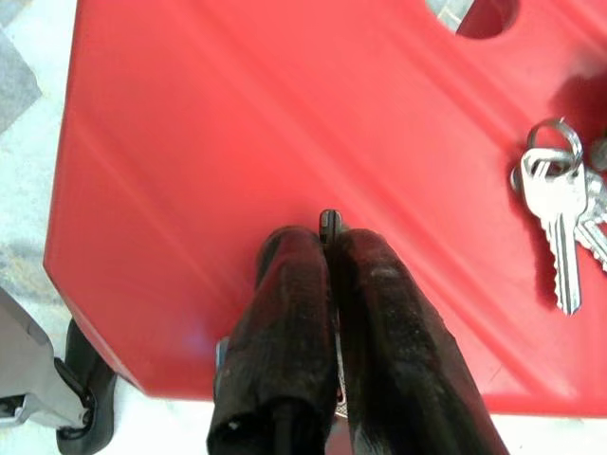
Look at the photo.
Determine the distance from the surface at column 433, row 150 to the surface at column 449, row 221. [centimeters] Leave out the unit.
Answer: 2.2
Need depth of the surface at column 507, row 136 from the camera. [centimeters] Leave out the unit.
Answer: 11.6
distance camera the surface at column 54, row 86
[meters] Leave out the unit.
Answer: 0.588
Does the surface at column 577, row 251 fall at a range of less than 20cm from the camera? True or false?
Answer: True.
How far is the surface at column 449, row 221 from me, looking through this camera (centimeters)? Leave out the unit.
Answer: 11.0
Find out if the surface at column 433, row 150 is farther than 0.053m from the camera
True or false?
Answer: True.
